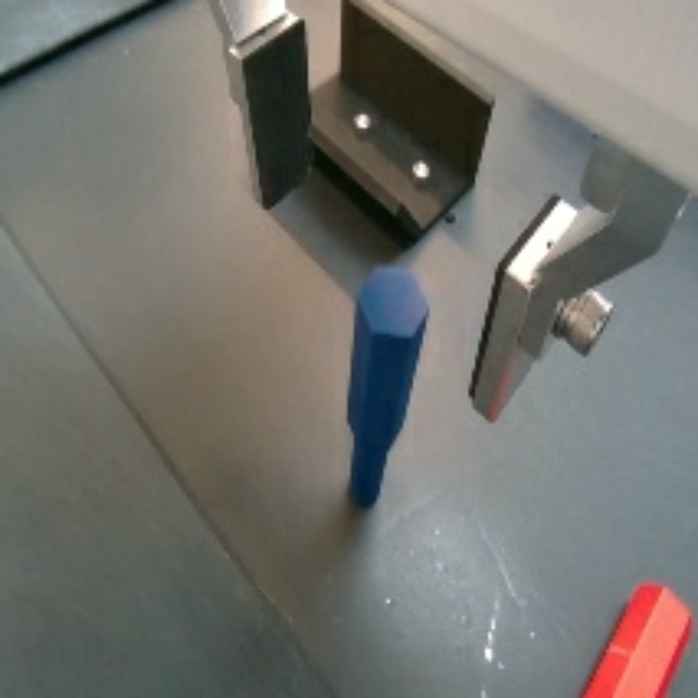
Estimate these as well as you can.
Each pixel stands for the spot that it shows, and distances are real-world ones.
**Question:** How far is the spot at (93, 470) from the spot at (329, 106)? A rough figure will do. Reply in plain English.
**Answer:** The distance separating the spot at (93, 470) and the spot at (329, 106) is roughly 243 mm.

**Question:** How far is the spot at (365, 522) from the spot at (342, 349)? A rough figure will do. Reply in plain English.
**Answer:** The distance separating the spot at (365, 522) and the spot at (342, 349) is roughly 74 mm.

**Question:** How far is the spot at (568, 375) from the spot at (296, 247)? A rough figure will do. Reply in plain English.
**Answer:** The distance separating the spot at (568, 375) and the spot at (296, 247) is roughly 162 mm.

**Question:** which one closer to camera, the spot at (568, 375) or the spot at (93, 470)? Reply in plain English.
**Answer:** Of the spot at (568, 375) and the spot at (93, 470), the camera is closer to the spot at (93, 470).

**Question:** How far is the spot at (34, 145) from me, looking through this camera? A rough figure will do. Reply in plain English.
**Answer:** By my estimate, the spot at (34, 145) is 333 mm from the camera.

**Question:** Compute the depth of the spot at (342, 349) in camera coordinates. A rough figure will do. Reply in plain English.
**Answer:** The spot at (342, 349) has a depth from the camera of 273 mm.

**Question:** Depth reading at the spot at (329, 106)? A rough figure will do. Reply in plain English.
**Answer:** In camera coordinates, the spot at (329, 106) has a depth of 357 mm.

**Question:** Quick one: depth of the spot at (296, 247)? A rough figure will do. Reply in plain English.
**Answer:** The camera is separated from the spot at (296, 247) by 305 mm.

